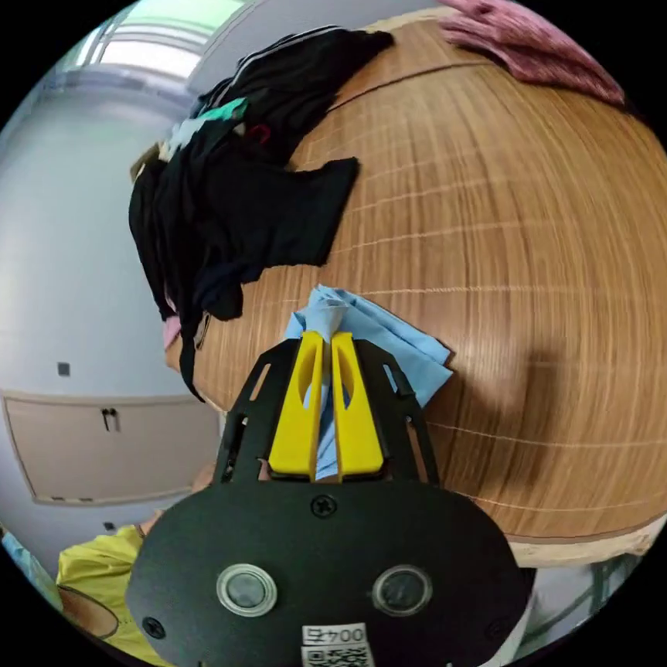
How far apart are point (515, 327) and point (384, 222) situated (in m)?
0.253

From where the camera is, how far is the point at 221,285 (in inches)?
24.35

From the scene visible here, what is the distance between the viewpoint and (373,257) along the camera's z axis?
0.336m

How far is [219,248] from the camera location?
0.553 m

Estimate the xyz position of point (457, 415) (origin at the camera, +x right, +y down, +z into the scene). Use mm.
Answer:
(156, 100, 230)

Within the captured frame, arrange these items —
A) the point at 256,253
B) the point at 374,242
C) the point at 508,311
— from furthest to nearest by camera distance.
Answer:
1. the point at 256,253
2. the point at 374,242
3. the point at 508,311

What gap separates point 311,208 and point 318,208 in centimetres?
2.3

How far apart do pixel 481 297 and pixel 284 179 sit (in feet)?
1.629

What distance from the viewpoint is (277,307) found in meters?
0.487

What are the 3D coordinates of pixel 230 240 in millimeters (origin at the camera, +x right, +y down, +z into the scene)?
(-287, -262, 532)

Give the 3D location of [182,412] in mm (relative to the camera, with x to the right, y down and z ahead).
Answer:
(-1672, 855, 1914)

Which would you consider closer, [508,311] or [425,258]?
[508,311]

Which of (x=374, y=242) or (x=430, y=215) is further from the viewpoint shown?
(x=374, y=242)

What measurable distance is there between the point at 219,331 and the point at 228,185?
47.3 cm

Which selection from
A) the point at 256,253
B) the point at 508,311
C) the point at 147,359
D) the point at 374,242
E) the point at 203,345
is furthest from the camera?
the point at 147,359

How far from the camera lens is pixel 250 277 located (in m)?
0.574

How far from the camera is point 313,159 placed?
1.535ft

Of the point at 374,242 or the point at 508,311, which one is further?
the point at 374,242

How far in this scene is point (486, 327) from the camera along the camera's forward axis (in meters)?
0.221

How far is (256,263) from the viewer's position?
1.737 feet

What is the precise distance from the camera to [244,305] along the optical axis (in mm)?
592

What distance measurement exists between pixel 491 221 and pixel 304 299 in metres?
0.352

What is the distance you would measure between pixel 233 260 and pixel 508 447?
71.8 cm
